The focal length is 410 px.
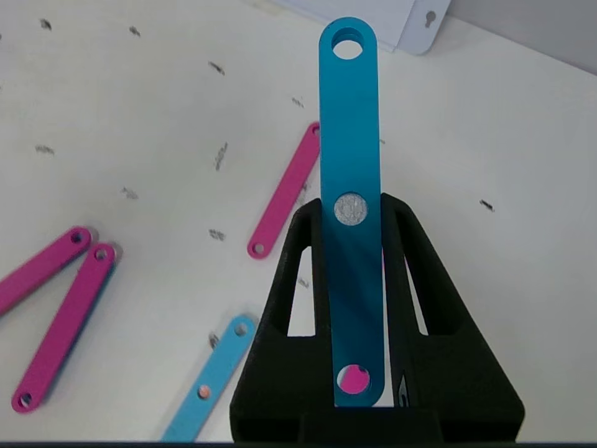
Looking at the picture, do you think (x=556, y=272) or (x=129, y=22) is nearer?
(x=556, y=272)

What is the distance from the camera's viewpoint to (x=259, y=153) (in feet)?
1.15

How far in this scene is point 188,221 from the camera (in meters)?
0.34

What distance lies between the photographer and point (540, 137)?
343 millimetres

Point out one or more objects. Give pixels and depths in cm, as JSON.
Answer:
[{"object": "blue bar", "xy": [350, 205], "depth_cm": 12.9}]

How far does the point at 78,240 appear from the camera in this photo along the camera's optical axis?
0.33 m

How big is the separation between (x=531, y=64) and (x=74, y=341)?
0.45 m

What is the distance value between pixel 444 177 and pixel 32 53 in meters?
0.39

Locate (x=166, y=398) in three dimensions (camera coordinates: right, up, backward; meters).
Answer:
(-0.095, -0.127, -0.297)

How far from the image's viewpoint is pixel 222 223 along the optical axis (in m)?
0.33

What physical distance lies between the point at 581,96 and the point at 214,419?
0.41 metres

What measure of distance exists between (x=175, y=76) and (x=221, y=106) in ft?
0.17

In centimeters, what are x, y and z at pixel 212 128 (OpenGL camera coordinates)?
(-7.4, 8.3, -35.8)

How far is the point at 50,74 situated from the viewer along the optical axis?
1.243 feet

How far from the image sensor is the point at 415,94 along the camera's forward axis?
359mm

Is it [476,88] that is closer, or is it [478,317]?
[478,317]

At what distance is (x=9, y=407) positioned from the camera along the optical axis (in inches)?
11.81
